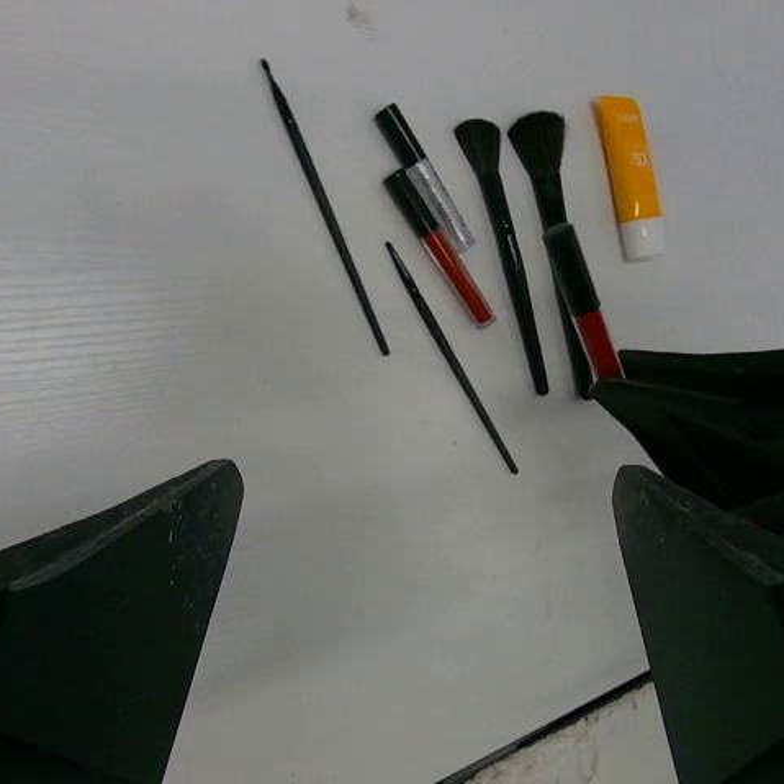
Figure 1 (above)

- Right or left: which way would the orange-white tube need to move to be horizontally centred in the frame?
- Left.
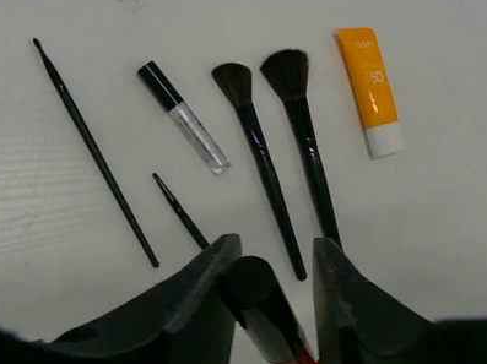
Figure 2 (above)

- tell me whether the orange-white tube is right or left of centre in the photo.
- Right.
